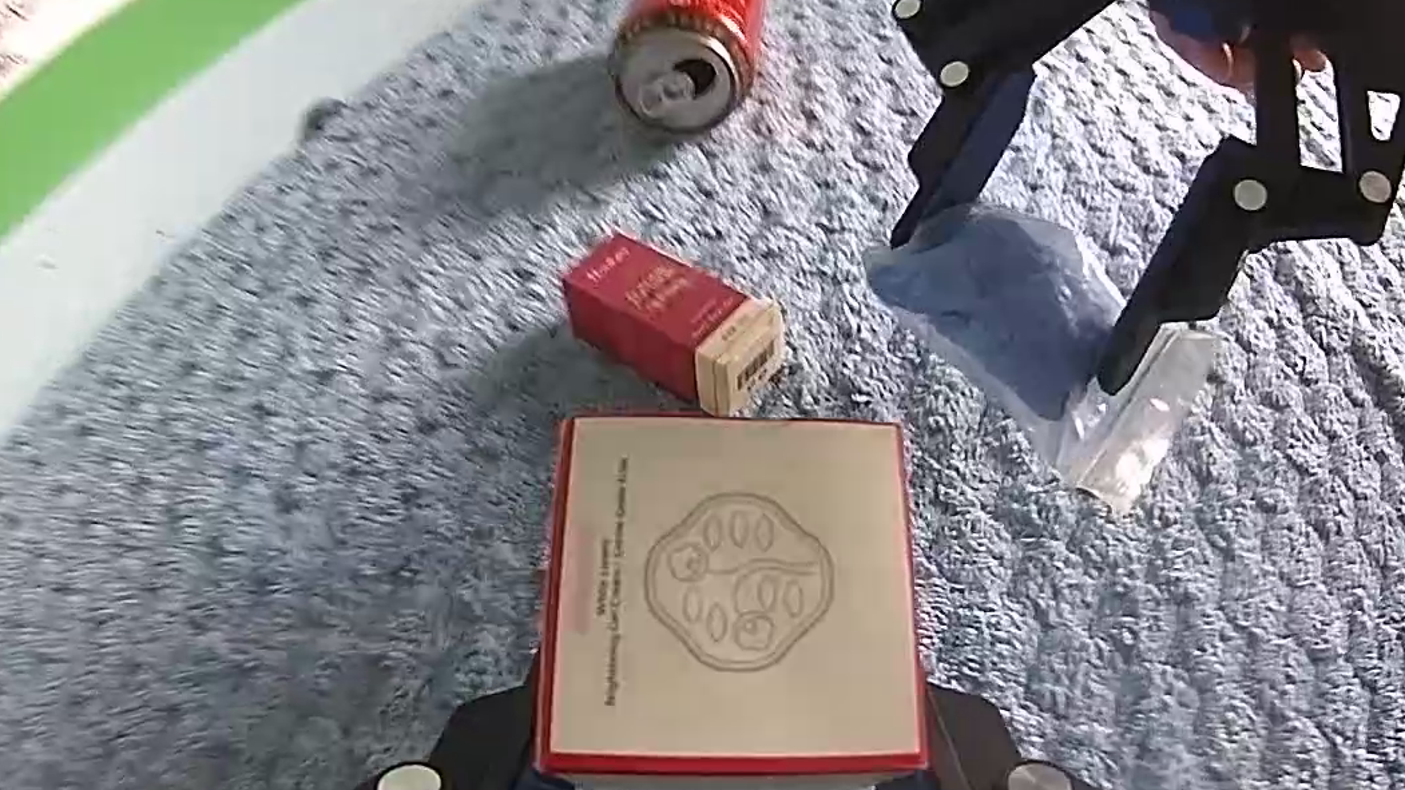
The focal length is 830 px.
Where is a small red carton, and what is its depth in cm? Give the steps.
Location: (674, 318)
Endpoints: (571, 267), (772, 376)
Size in the image = sqrt((772 - 571)^2 + (376 - 267)^2) = 229 px
Actual size ≈ 7.4 cm
Depth = focal length * actual size / size in the image = 830 * 7.4 / 229 = 26.8 cm
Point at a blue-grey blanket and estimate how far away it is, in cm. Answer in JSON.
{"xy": [186, 619], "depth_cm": 21.7}
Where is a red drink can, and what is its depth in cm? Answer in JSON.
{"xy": [689, 32], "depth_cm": 30.6}
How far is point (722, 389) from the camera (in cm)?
25.1
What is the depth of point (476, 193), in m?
0.34
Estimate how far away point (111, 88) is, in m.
0.27
